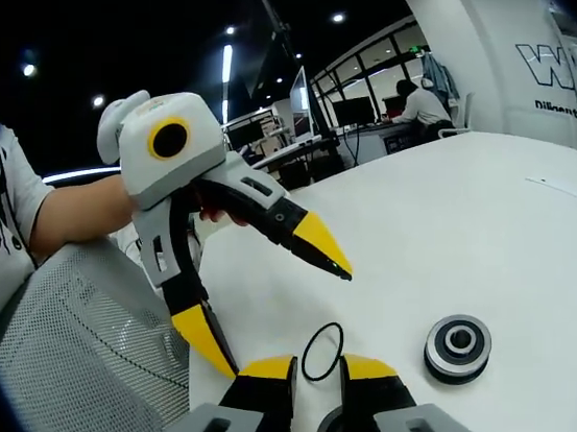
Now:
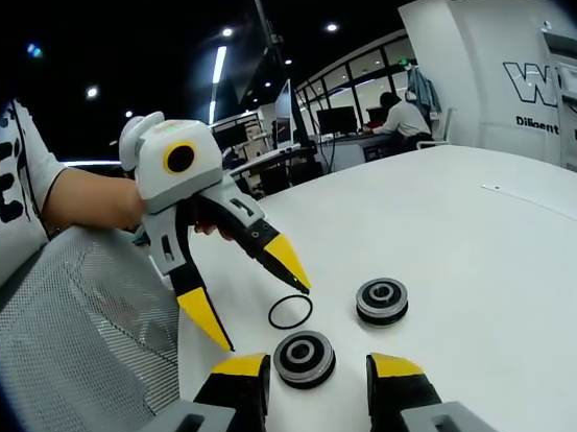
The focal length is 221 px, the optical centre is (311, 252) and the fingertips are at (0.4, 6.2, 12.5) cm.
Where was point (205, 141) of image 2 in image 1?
[199, 116]
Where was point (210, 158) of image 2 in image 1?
[207, 135]
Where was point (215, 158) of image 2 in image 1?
[214, 135]
